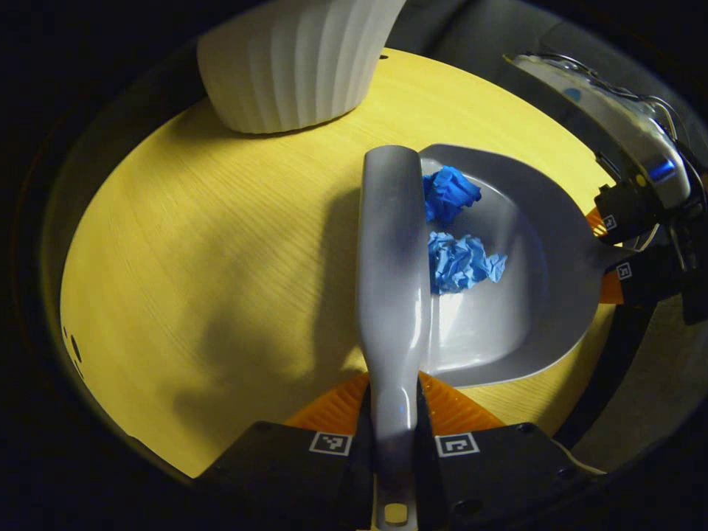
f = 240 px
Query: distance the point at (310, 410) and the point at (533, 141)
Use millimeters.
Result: Around 541 millimeters, point to point.
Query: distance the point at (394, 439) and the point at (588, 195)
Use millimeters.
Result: Around 527 millimeters, point to point.
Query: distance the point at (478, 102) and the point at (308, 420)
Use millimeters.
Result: Around 588 millimeters, point to point.
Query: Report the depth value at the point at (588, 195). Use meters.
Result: About 0.263 meters.
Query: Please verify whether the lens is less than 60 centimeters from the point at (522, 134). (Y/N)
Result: Y.
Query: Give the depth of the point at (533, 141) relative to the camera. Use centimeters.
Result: Close to 29.6 centimeters.
